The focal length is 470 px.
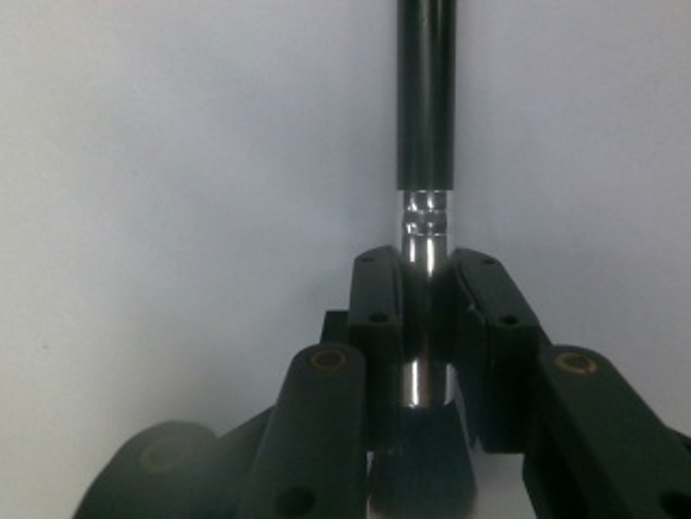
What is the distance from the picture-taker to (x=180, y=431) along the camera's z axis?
6.3 cm

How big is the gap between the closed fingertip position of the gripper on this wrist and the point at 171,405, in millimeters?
71

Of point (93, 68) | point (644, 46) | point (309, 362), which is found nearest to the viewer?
point (309, 362)

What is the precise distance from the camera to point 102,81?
0.369ft

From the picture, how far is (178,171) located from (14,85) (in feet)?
0.15

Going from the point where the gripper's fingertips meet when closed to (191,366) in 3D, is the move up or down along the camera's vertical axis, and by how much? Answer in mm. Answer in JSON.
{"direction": "down", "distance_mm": 21}

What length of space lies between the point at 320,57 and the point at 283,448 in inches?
3.23

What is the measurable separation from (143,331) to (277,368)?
36 mm

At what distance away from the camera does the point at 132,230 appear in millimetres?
118

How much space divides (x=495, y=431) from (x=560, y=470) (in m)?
0.01

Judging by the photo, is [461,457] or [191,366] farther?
[191,366]

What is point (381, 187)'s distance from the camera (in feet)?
0.34

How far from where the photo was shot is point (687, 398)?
0.331 feet

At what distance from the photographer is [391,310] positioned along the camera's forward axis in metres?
0.07

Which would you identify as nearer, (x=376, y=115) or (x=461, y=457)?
(x=461, y=457)

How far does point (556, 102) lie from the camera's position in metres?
0.10

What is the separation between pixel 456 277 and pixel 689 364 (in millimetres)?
65

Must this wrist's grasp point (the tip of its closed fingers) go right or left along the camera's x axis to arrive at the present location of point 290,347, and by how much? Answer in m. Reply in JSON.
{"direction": "left", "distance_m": 0.031}

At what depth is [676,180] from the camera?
0.09 metres

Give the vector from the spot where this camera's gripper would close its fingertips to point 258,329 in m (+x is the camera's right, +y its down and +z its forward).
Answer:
(-0.039, 0.011, 0.005)

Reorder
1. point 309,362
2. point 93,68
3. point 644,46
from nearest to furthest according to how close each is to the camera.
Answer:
point 309,362 → point 644,46 → point 93,68

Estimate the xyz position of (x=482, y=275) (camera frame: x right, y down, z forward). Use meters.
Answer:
(0.023, 0.003, 0.078)

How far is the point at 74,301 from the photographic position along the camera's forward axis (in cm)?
12.4

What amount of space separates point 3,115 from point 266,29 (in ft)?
0.23

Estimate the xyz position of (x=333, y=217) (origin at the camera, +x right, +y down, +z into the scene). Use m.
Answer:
(-0.002, -0.010, 0.108)

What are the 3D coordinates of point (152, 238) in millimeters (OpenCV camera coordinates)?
(-47, -5, 118)
